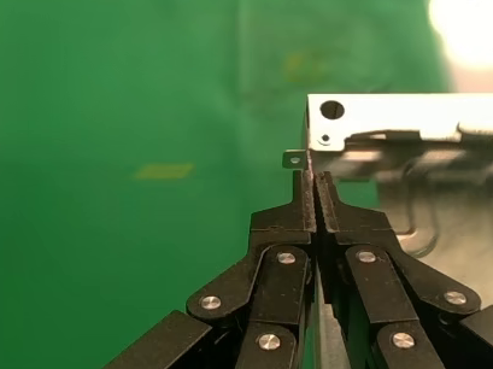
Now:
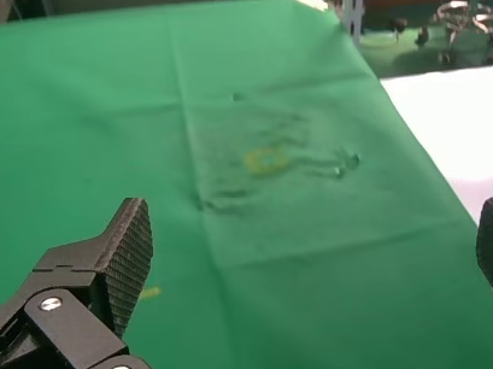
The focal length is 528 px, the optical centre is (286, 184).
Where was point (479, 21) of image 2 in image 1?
out of view
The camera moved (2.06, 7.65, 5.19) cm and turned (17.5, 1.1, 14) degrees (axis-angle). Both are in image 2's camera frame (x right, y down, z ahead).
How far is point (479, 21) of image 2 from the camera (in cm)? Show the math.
Same point in image 1: out of view, so can't triangulate
Depth ≈ 214.8 cm
